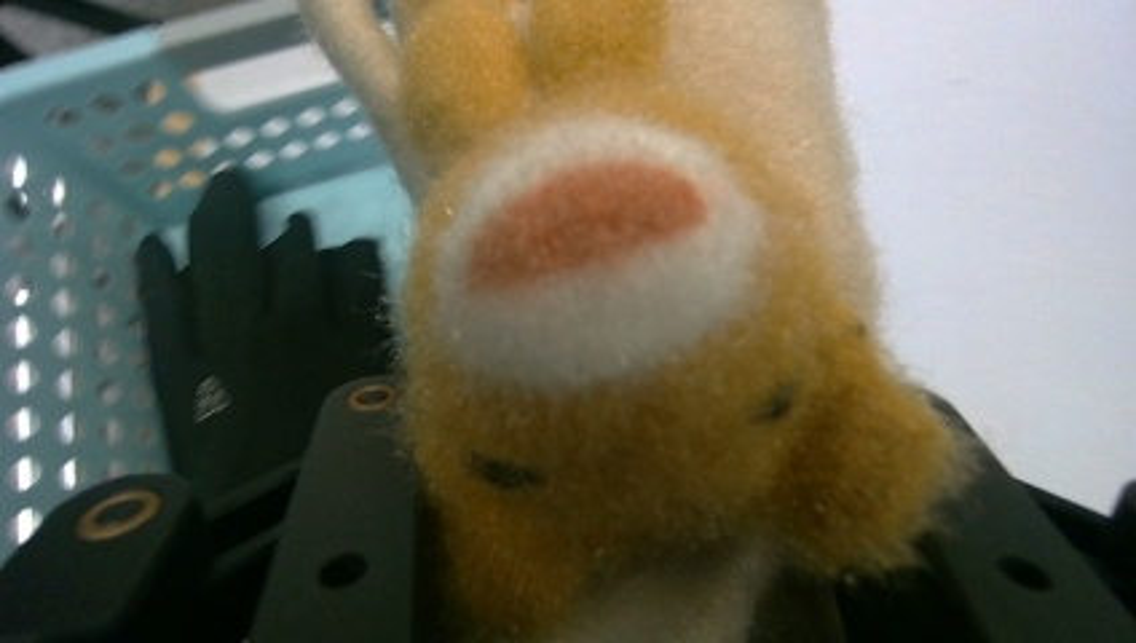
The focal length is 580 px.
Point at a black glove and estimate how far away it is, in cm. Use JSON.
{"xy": [266, 320], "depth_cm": 21.2}
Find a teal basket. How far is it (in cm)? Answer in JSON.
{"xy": [135, 113], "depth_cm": 21.1}
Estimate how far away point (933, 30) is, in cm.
28.3
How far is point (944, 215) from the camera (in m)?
0.255
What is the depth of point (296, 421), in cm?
20.0
